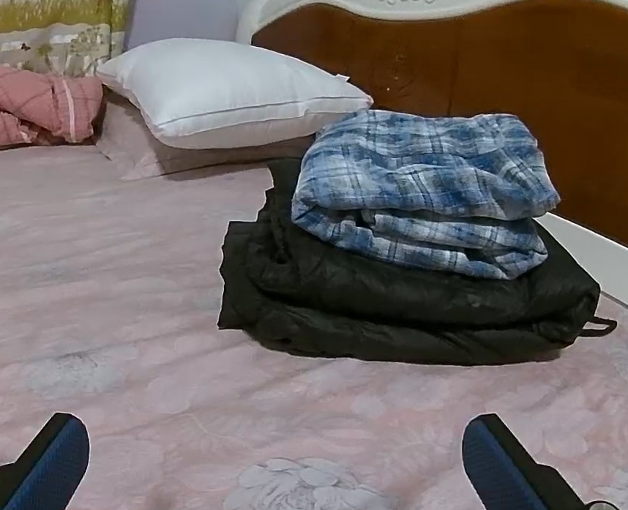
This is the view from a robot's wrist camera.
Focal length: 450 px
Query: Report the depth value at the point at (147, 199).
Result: 0.639 m
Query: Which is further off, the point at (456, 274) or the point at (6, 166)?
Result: the point at (6, 166)
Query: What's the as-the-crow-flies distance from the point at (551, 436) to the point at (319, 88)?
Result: 0.727 m
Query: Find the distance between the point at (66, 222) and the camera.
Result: 0.531 m
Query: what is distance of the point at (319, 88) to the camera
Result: 0.819 m
